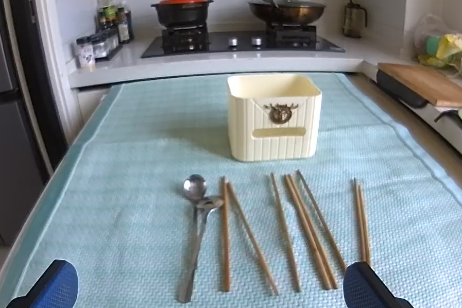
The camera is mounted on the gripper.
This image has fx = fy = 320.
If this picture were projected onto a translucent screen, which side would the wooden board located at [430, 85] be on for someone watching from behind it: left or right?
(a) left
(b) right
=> (a)
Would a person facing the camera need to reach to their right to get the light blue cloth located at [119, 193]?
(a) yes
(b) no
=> (a)
